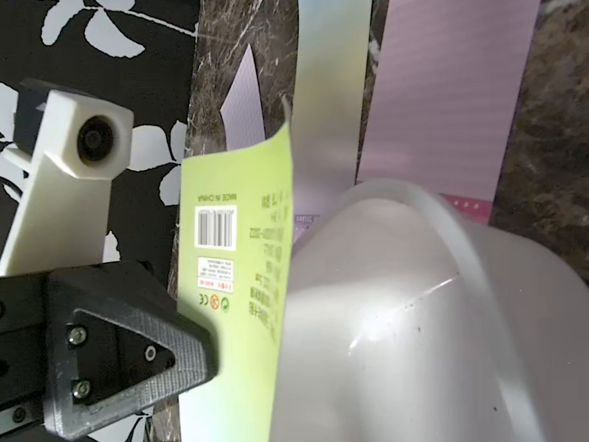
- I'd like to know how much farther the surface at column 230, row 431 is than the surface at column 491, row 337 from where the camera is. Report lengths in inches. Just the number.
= 1.9
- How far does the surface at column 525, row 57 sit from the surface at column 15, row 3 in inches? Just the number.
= 28.5
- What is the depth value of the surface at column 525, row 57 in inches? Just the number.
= 6.9
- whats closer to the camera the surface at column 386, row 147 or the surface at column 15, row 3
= surface at column 386, row 147
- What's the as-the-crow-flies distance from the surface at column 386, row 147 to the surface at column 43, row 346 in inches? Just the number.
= 7.4
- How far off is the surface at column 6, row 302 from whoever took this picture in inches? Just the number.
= 6.3
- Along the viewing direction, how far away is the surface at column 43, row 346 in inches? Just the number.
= 6.7
